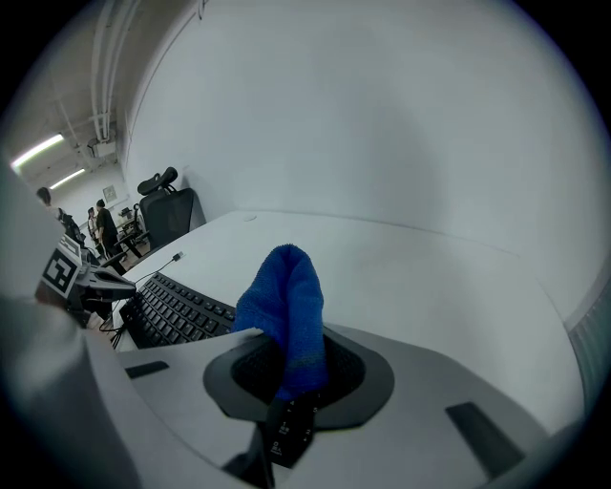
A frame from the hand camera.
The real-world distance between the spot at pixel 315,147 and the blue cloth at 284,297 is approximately 0.427 m.
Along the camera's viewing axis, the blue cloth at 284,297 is 0.096 m out.
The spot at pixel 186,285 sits 0.239 m from the camera.
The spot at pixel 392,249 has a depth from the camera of 0.271 m.
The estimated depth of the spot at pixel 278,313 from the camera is 0.087 m.
